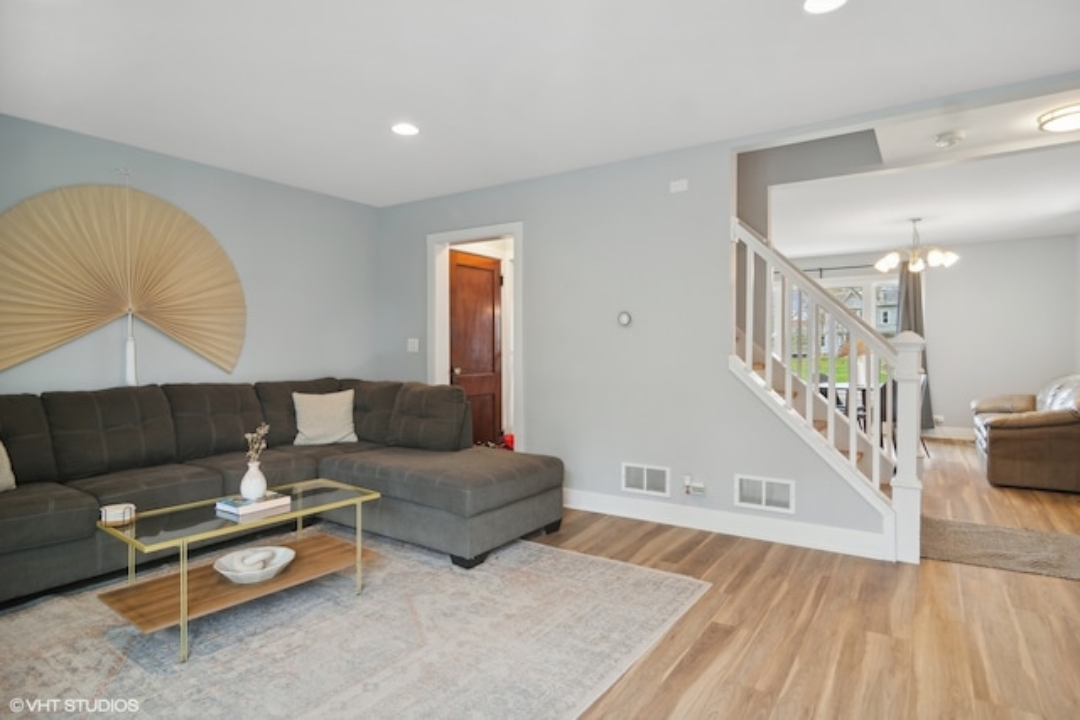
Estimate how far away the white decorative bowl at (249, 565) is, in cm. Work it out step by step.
Opposite edges: (213, 567), (295, 553)
Physical span ≈ 36.7 cm
Span in pixels = √((295 - 213)² + (567 - 553)²) = 83 px
Focal length ≈ 590 px
Depth = focal length · physical span / span in pixels = 590 · 36.7 / 83 = 260.9 cm
